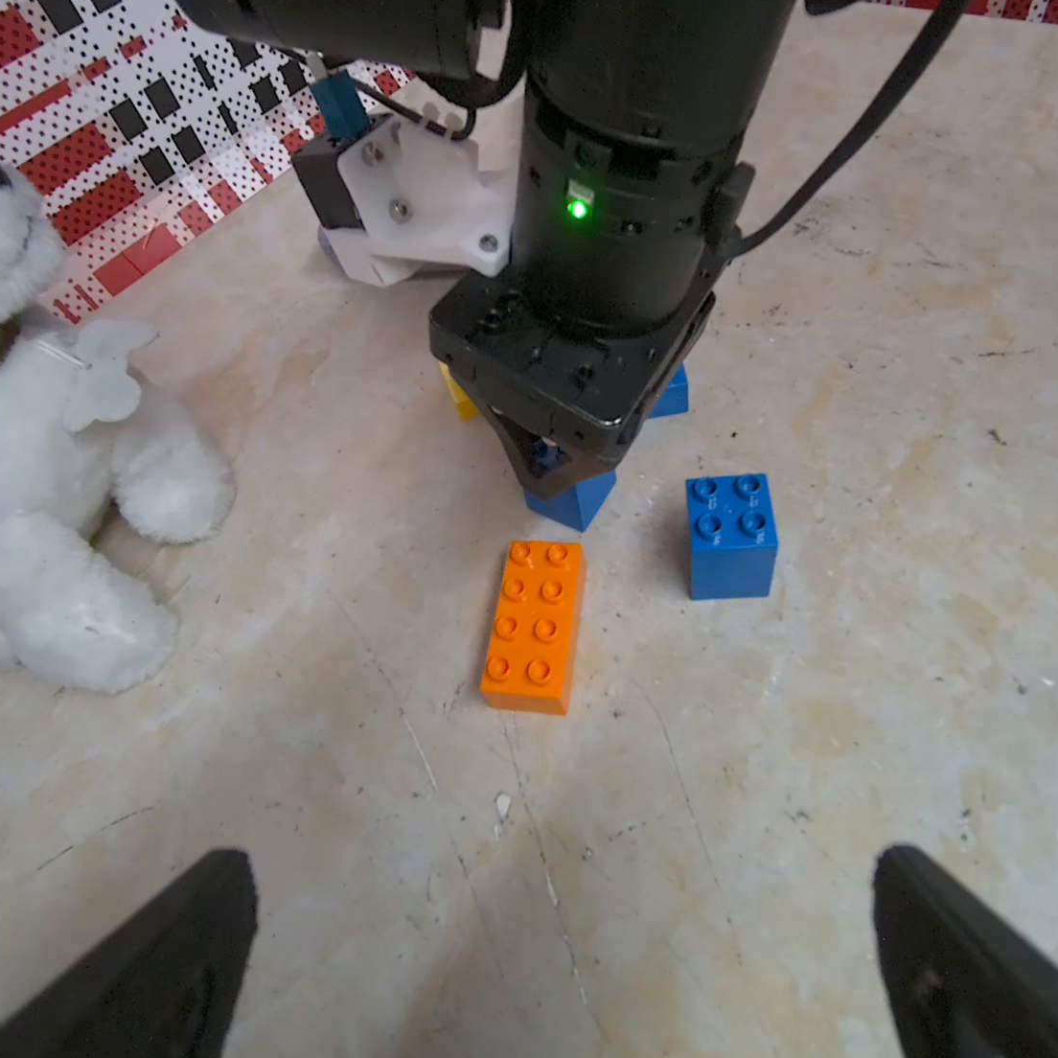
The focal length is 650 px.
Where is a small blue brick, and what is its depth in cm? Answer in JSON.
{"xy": [728, 504], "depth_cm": 25.0}
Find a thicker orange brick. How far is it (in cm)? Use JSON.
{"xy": [542, 580], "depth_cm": 26.7}
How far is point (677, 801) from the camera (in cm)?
23.2
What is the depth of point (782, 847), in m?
0.219
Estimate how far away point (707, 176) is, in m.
0.152
